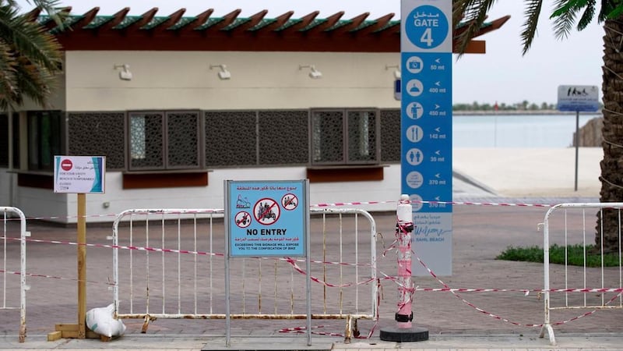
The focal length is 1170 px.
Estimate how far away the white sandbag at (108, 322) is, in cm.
1018.8
